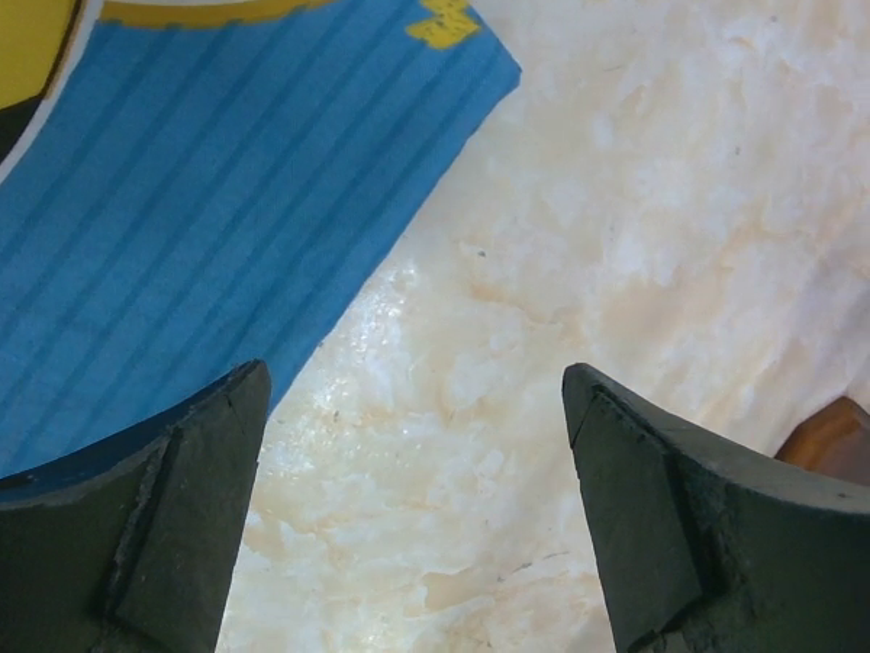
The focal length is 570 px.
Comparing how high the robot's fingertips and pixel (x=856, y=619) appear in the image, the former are higher.
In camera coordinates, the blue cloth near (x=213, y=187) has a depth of 18 cm.
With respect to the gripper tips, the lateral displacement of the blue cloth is 6 cm to the left.
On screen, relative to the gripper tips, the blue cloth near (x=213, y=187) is higher.
